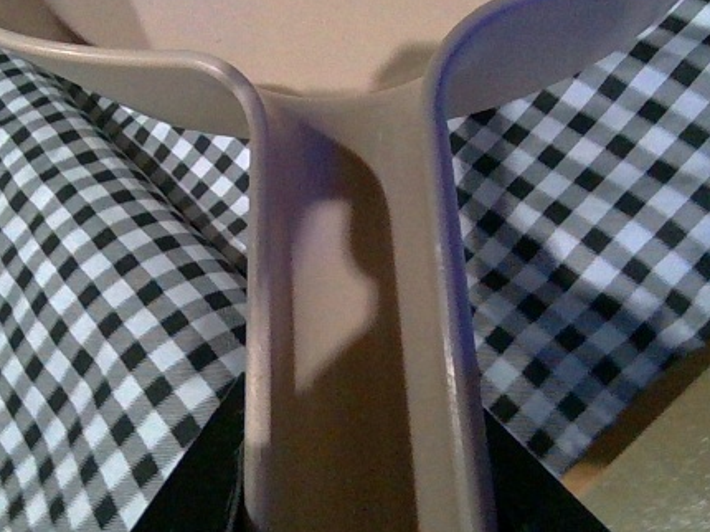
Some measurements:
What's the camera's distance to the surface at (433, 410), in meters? 0.083 m
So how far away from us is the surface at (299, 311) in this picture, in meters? 0.095 m
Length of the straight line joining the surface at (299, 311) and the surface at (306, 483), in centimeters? 2.4 cm
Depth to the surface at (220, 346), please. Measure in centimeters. 26.0 cm
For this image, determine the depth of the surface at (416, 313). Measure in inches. 3.6 in
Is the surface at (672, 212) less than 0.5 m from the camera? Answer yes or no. yes
